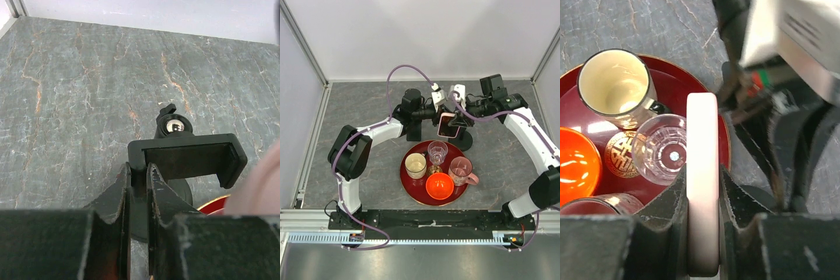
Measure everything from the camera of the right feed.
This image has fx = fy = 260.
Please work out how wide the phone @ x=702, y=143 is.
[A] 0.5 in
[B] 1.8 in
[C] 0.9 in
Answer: A
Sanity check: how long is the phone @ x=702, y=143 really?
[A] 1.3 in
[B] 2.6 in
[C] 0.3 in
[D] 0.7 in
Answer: B
